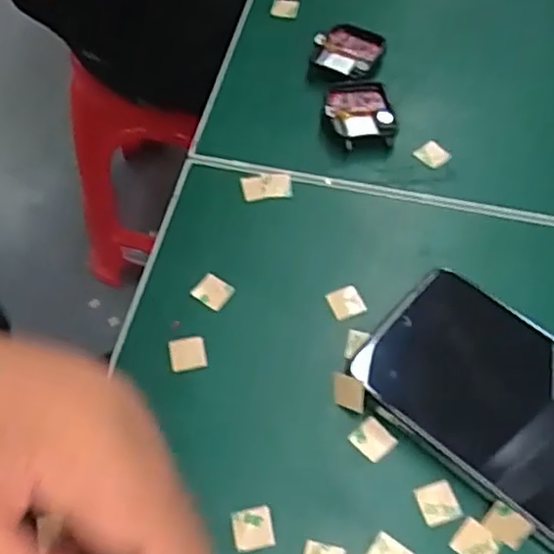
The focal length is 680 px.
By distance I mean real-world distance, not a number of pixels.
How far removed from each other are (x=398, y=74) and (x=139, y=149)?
955 mm

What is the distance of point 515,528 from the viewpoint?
26.5 centimetres

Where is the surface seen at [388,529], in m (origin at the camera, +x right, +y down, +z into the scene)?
(0.045, 0.103, 0.271)

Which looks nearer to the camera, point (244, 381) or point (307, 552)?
point (307, 552)

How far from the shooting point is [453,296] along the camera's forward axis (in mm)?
313

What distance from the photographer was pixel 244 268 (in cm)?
34.0

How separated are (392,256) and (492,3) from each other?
19.4cm

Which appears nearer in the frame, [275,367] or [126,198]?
[275,367]

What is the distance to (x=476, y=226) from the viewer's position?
35.6 cm

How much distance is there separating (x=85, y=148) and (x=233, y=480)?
77.8 centimetres

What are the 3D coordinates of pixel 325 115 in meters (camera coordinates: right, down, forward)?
(0.027, -0.090, 0.385)

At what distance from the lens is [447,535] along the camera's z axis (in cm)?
27.0

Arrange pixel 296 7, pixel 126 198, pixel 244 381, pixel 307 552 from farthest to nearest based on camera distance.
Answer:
1. pixel 126 198
2. pixel 296 7
3. pixel 244 381
4. pixel 307 552

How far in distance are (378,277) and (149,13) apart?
59.6 cm

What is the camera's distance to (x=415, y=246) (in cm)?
34.8

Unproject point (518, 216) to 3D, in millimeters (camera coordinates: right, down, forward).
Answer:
(127, -32, 358)

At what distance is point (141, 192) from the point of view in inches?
54.89

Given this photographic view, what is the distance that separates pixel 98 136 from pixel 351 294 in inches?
27.09

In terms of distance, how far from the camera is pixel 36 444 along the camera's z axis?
18.1cm

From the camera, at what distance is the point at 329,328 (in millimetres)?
324

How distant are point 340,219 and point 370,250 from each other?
25 millimetres

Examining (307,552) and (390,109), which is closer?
(307,552)

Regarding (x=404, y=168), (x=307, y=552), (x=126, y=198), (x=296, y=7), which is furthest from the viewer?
(x=126, y=198)
